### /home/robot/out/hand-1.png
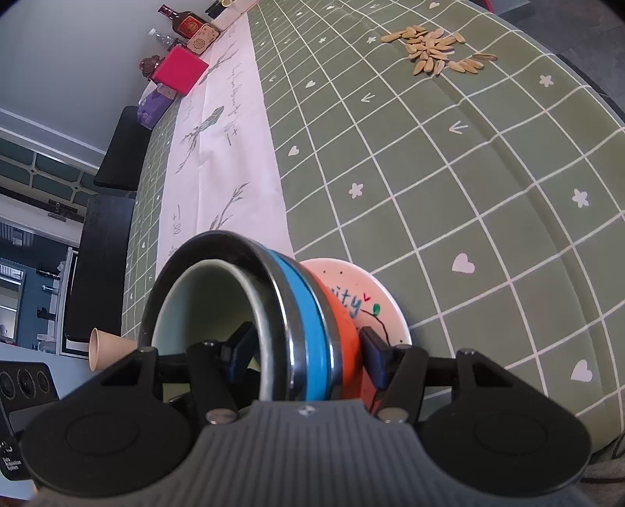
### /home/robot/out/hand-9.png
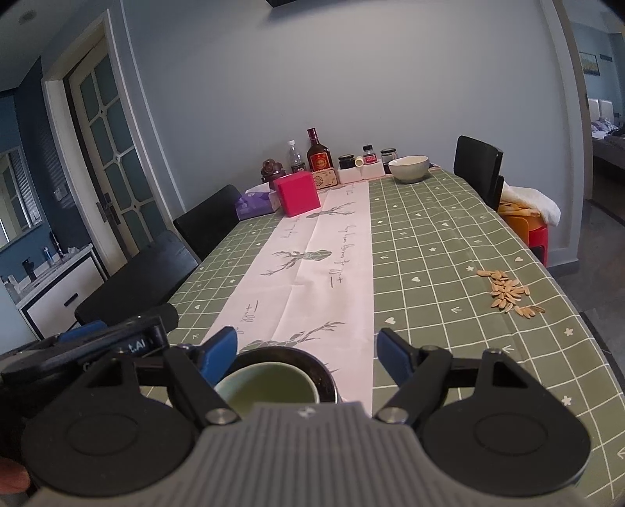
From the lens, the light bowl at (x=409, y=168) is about 35.5 inches away.
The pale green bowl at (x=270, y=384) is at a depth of 9.0 inches.
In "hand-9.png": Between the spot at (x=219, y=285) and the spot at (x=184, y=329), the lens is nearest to the spot at (x=184, y=329).
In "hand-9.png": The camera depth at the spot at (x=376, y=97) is 41.1 inches.
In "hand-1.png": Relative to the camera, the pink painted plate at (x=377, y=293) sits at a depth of 6.7 inches.
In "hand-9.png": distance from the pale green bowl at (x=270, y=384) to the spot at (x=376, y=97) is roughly 46.1 inches
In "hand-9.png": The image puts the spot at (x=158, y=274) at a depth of 27.9 inches.
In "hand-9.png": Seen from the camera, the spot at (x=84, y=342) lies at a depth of 4.4 inches.
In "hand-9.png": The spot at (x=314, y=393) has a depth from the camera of 7.6 inches.
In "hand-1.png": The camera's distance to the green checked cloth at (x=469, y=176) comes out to 6.9 inches.
